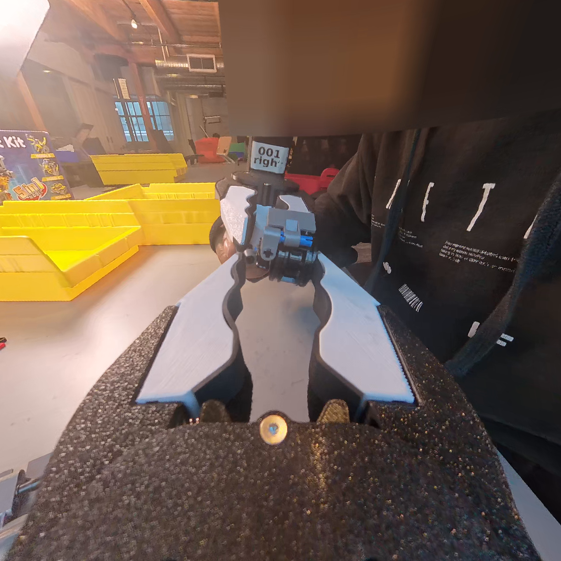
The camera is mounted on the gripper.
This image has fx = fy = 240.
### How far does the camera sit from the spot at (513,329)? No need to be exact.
Estimated at 146 mm.

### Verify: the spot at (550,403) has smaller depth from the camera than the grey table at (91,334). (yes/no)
yes

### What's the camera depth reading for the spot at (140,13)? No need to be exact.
Somewhere near 4182 mm.

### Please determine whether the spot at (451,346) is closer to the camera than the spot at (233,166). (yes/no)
yes

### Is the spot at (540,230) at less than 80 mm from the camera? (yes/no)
no

